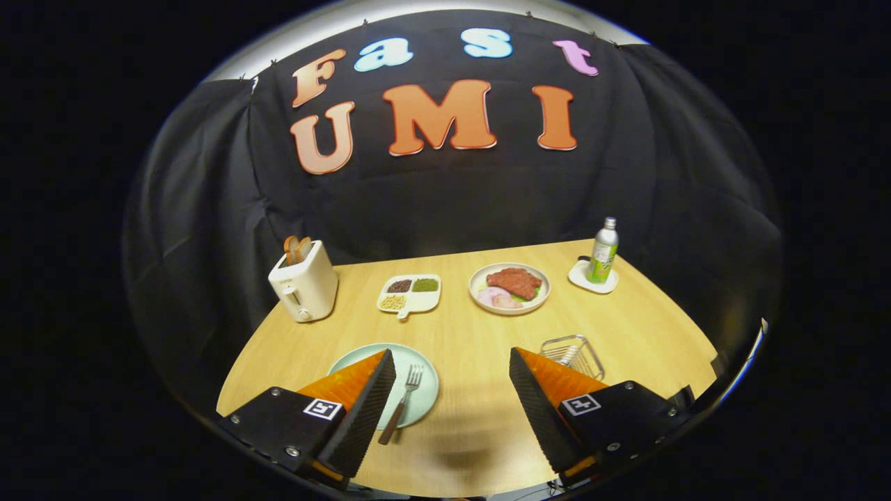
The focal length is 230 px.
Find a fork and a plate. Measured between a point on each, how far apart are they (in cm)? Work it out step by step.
Fork: at (415, 369), depth ≈ 34.3 cm
Plate: at (477, 284), depth ≈ 57.6 cm
Gap across the image ≈ 19.2 cm
Depth gap = 57.6 - 34.3 = 23.3 cm
Distance = √(gap across the image² + depth gap²) = √(19.2² + 23.3²) = 30.2 cm
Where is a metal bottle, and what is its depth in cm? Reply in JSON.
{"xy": [608, 237], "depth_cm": 43.4}
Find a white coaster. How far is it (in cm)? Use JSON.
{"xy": [576, 273], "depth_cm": 55.4}
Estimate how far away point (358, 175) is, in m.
0.645
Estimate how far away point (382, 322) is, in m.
0.482
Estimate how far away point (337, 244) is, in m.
0.775
